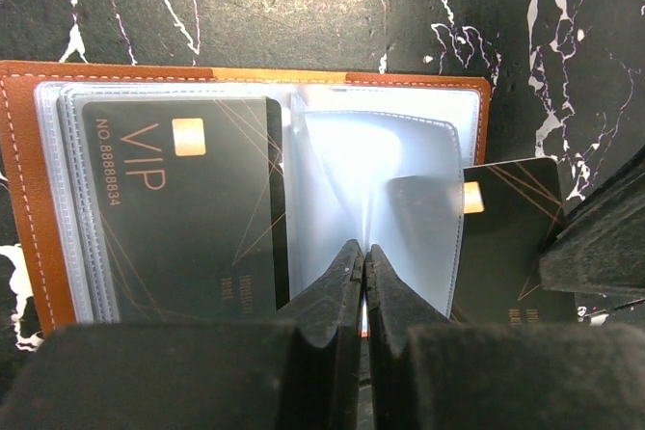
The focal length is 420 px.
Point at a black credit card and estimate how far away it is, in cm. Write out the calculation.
Location: (185, 154)
Opposite edges: (99, 213), (284, 205)
Size in the image = √((284 - 99)² + (213 - 205)²) = 185 px
Actual size ≈ 5.6 cm
Distance = focal length · actual size / size in the image = 420 · 5.6 / 185 = 12.7 cm
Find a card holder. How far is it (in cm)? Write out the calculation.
Location: (43, 92)
Opposite edges: (12, 196), (460, 210)
Size in the image = √((460 - 12)² + (210 - 196)²) = 448 px
Actual size ≈ 13.7 cm
Distance = focal length · actual size / size in the image = 420 · 13.7 / 448 = 12.8 cm
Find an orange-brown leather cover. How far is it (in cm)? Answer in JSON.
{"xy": [14, 77], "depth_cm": 11.6}
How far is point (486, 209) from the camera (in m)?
0.13
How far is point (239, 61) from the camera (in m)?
0.14
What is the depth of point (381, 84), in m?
0.15
